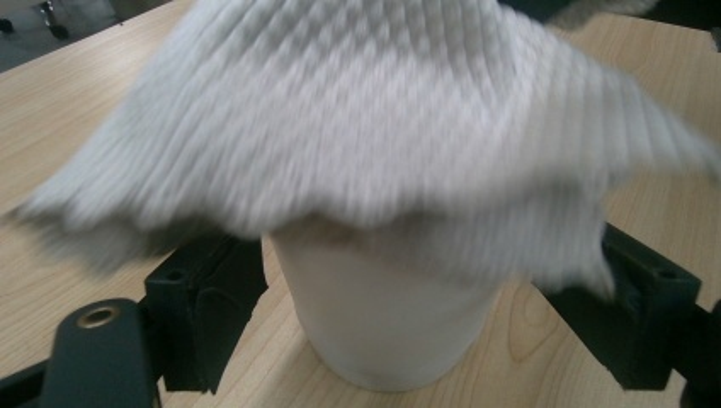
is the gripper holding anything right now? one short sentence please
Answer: it doesn't seem to be gripping anything, its jaws are open on either side of a white cup.
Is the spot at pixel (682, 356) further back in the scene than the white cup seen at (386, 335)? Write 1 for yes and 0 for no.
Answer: 0
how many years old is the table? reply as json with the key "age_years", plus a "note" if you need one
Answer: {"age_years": null, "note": "can't tell the table's age from a photo"}
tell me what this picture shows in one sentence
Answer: a blurry white textured cloth hangs over a white cup on a light wooden table, with black gripper jaws on both sides.
